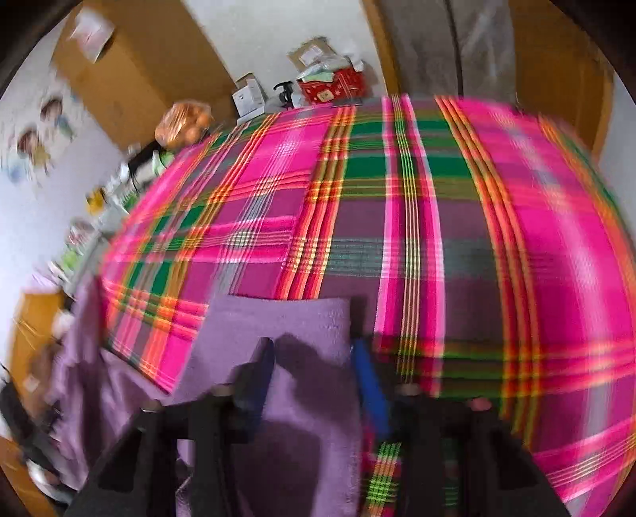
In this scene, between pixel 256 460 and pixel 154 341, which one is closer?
pixel 256 460

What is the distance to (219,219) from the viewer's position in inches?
7.38

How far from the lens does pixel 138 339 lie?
157 millimetres

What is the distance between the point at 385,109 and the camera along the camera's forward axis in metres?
0.194

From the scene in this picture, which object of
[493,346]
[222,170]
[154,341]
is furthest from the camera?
[222,170]

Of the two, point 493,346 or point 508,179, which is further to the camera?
point 508,179

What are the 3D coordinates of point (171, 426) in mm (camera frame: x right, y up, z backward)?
(-46, -47, -58)

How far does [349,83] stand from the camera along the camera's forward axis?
858 millimetres

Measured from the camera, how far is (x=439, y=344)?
0.288 ft

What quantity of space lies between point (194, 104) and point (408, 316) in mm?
1166

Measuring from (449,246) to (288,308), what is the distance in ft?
0.283

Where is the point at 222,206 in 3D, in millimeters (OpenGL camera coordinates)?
(-81, 64, -197)

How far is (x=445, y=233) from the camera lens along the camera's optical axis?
0.110 metres

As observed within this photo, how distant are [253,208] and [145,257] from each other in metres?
0.146

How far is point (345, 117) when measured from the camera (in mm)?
208

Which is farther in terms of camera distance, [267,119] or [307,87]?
[307,87]

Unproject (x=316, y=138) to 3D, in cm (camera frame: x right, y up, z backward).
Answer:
(0.1, 13.3, -20.2)

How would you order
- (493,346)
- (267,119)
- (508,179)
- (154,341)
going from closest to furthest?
1. (493,346)
2. (508,179)
3. (154,341)
4. (267,119)

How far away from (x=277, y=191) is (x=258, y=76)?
5.094 ft

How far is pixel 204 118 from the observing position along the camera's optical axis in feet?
2.584

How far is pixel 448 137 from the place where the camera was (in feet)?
0.476

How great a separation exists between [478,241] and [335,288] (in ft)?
0.254
